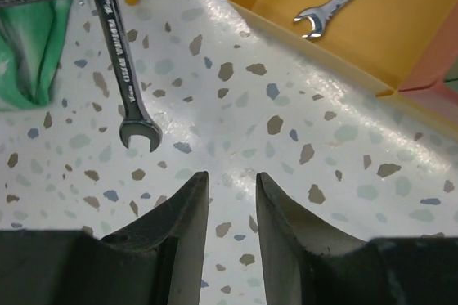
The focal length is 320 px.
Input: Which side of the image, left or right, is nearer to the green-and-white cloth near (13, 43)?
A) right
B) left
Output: B)
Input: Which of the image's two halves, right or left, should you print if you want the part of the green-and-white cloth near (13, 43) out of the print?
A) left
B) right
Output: B)
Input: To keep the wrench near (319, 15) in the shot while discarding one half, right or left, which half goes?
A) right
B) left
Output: B)
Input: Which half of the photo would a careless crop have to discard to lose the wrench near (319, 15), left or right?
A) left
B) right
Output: B)
